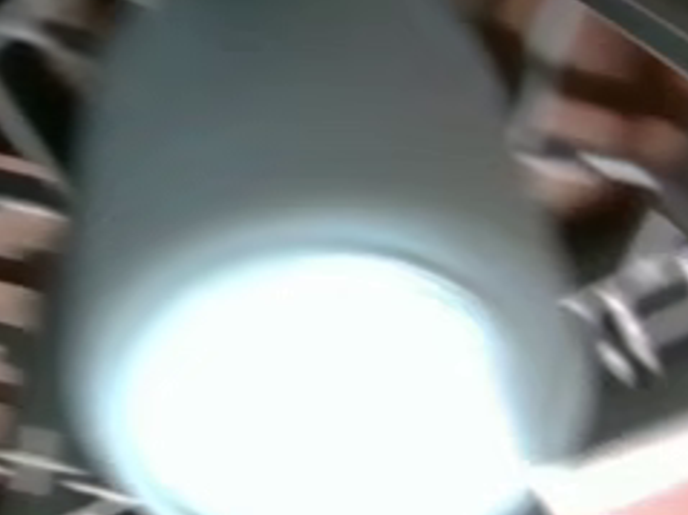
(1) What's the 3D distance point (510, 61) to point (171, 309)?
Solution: 106 millimetres
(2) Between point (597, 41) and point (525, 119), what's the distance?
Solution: 19 millimetres
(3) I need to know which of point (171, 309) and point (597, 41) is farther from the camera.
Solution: point (597, 41)
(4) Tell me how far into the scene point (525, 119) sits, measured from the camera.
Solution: 201 millimetres
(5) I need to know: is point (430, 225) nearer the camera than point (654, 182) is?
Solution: yes
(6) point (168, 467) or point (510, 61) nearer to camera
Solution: point (168, 467)
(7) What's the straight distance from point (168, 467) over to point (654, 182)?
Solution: 121 millimetres
